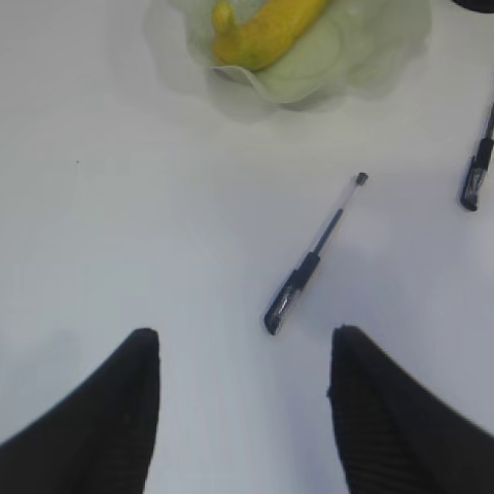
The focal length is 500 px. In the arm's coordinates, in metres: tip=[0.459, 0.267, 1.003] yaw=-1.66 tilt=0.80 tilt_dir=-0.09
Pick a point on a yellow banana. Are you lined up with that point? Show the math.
Yellow banana: pixel (251, 45)
Going straight down, the gripper lands at: (238, 428)
Offset right in the image ≈ 0.008 m
Offset up in the image ≈ 0.285 m
Image right, in the arm's axes = (cos(yaw), sin(yaw)) = (cos(-1.66), sin(-1.66)) = (-0.089, -0.996)
Image up, in the arm's axes = (-sin(yaw), cos(yaw)) = (0.996, -0.089)
Move = offset right × image right + offset up × image up = 0.008 × (-0.089, -0.996) + 0.285 × (0.996, -0.089) = (0.283, -0.033) m
Goal = tip + move = (0.459, 0.267) + (0.283, -0.033) = (0.742, 0.234) m
Length of the move = √(0.283² + (-0.033)²) = 0.285 m
Lined up (within 0.02 m)? 0.285 ≥ 0.02, so no
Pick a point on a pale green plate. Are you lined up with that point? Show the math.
Pale green plate: pixel (361, 40)
Going straight down, the gripper lands at: (238, 428)
Offset right in the image ≈ 0.109 m
Offset up in the image ≈ 0.332 m
Image right, in the arm's axes = (cos(yaw), sin(yaw)) = (cos(-1.66), sin(-1.66)) = (-0.089, -0.996)
Image up, in the arm's axes = (-sin(yaw), cos(yaw)) = (0.996, -0.089)
Move = offset right × image right + offset up × image up = 0.109 × (-0.089, -0.996) + 0.332 × (0.996, -0.089) = (0.321, -0.138) m
Goal = tip + move = (0.459, 0.267) + (0.321, -0.138) = (0.780, 0.129) m
Length of the move = √(0.321² + (-0.138)²) = 0.349 m
Lined up (within 0.02 m)? 0.349 ≥ 0.02, so no
